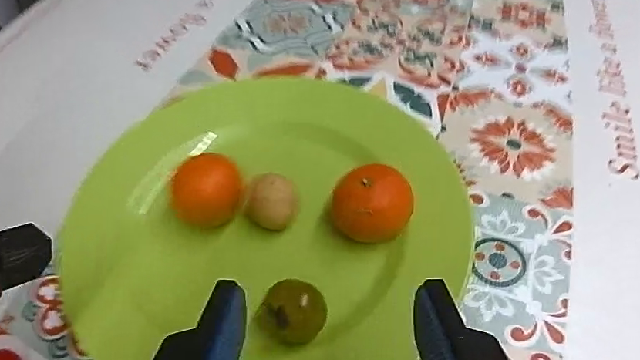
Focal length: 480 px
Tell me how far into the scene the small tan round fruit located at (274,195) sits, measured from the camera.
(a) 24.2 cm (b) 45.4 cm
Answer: a
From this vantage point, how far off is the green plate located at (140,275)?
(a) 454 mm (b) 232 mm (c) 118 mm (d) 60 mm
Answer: b
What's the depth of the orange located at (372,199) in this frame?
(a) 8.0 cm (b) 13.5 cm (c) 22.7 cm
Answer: c
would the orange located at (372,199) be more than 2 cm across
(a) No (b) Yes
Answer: b
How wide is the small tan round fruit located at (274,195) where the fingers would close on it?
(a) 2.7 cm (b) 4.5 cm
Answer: a
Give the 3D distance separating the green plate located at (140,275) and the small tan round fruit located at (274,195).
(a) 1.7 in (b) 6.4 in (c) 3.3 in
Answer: c
